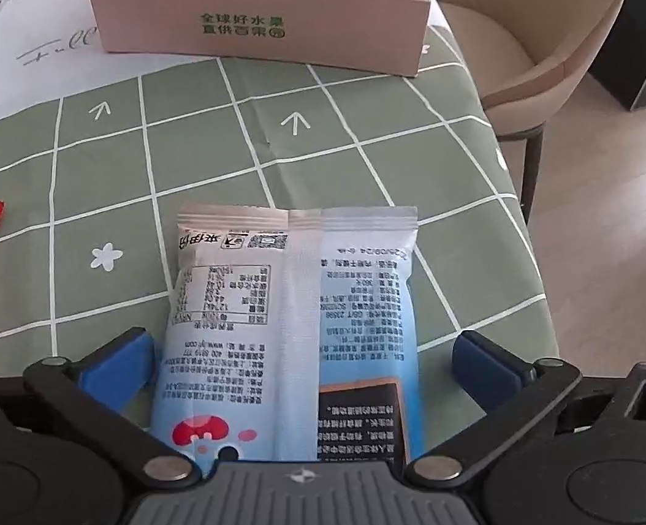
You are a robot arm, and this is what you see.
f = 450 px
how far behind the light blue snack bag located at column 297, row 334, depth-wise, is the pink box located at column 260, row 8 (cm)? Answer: 7.0 cm
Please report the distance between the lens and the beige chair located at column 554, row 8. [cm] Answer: 70.6 cm
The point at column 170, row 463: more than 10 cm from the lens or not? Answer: No
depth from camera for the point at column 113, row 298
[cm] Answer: 16.0 cm
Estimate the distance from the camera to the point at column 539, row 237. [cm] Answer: 113.1 cm
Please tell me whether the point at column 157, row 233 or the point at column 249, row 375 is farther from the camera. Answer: The point at column 157, row 233
